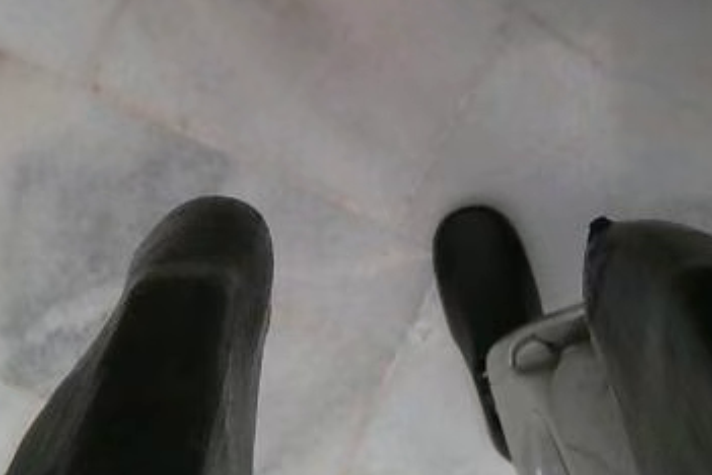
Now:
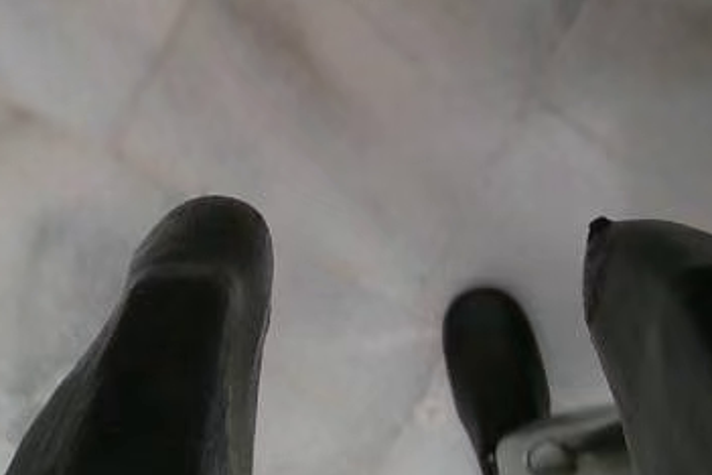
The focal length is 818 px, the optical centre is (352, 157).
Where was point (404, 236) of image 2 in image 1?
[390, 158]
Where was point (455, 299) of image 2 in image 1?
[444, 219]
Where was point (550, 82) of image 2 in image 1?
out of view
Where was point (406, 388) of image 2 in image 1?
[399, 311]
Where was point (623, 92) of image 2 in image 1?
[610, 0]
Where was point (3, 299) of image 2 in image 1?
out of view
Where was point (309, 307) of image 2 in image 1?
[297, 234]
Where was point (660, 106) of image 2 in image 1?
[647, 13]
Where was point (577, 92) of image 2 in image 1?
[562, 3]
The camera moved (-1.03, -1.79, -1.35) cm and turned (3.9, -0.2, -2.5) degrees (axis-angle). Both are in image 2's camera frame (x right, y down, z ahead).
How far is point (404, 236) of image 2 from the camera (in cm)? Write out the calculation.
Same point in image 1: (390, 158)
Lens distortion: small
Corrected for the turn = (390, 158) rotated by (-3.9, 0.2, 2.5) degrees = (392, 215)
Parallax in y = 215 - 236 = -21 px
Pixels from centre = 215 - 157 = 58 px
Depth = (focal length · move down - pixels from centre · move ahead) / parallax = (818 · (-1.79) - 58 · (-1.35)) / (-21) = (-1464.22 - (-78.3)) / (-21) = -1385.92 / (-21) = 66.0 cm
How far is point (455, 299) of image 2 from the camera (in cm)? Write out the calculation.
Same point in image 1: (444, 219)
Lens distortion: small
Corrected for the turn = (444, 219) rotated by (-3.9, 0.2, 2.5) degrees = (444, 279)
Parallax in y = 279 - 299 = -20 px
Pixels from centre = 279 - 157 = 122 px
Depth = (focal length · move down - pixels from centre · move ahead) / parallax = (818 · (-1.79) - 122 · (-1.35)) / (-20) = (-1464.22 - (-164.7)) / (-20) = -1299.52 / (-20) = 65.0 cm
